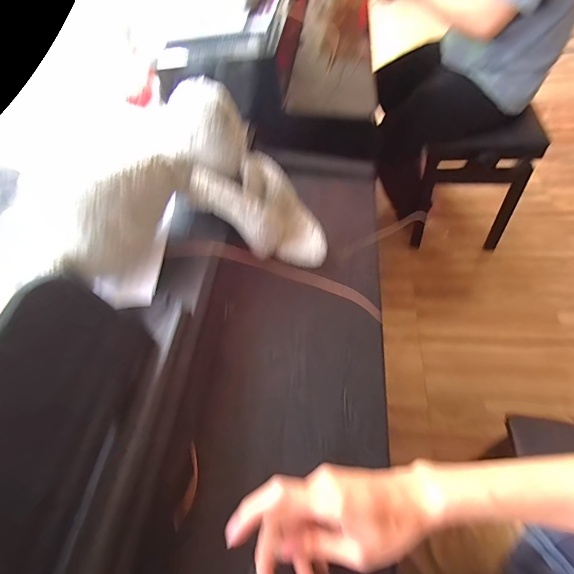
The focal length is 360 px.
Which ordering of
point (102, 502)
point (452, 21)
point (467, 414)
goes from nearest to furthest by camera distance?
point (102, 502), point (452, 21), point (467, 414)

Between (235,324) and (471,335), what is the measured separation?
3.402 ft

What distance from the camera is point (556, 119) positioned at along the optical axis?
1.876 meters

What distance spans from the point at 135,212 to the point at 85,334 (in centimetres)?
13.5

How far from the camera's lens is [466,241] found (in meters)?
1.424

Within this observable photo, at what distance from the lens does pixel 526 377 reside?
3.585 feet

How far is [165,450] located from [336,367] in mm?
199

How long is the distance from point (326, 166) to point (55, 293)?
1.446 ft

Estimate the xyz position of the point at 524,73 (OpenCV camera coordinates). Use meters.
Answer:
(0.624, -0.562, 0.938)

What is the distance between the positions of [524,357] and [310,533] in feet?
3.664

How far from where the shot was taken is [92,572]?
254 mm

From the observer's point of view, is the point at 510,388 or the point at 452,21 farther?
the point at 510,388

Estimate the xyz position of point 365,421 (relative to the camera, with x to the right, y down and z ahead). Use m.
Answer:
(0.082, 0.140, 0.372)

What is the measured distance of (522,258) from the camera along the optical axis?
1327mm

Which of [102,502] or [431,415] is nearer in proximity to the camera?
[102,502]

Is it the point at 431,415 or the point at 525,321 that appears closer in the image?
the point at 431,415

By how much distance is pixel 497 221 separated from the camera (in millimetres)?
1263

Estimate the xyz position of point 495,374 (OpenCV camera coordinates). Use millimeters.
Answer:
(651, 274, 1114)

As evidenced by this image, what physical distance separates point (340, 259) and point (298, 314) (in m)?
0.112

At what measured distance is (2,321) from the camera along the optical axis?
0.255m

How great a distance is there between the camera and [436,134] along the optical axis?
1.116m

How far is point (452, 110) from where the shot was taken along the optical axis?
1.061 metres

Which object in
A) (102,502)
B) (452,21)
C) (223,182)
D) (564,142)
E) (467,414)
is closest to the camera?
(102,502)
